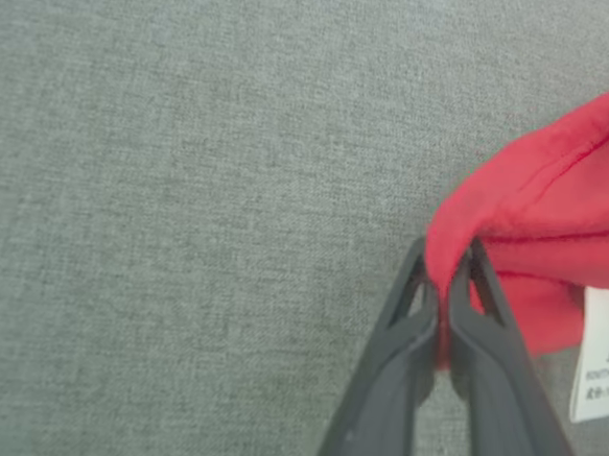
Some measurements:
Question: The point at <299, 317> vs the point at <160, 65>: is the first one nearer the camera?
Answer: Yes.

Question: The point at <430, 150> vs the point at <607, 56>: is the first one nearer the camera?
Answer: Yes.

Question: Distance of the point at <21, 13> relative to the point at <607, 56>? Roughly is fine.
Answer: Approximately 24 centimetres.

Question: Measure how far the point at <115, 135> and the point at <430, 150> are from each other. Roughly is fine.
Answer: Approximately 10 centimetres.

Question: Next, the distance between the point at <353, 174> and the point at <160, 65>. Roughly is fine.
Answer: Approximately 7 centimetres.

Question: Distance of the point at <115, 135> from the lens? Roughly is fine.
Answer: Approximately 17 centimetres.

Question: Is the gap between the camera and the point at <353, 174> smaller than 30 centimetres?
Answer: Yes.

